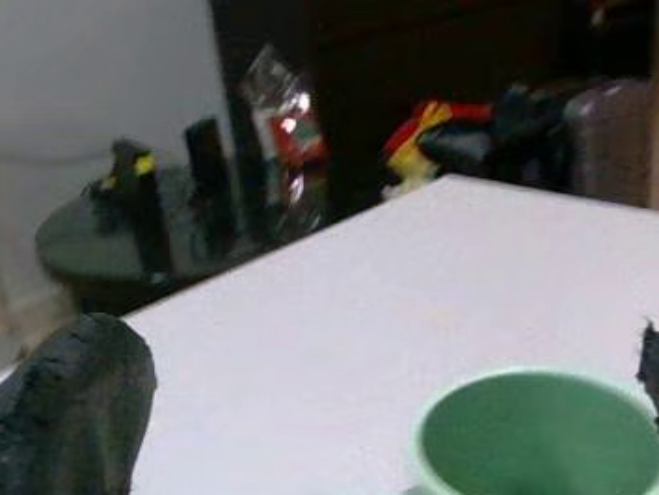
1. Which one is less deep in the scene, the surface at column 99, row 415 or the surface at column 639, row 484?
The surface at column 99, row 415
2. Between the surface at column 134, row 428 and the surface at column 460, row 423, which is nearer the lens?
The surface at column 134, row 428
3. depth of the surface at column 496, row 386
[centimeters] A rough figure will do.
27 centimeters
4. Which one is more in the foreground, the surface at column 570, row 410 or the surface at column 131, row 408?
The surface at column 131, row 408
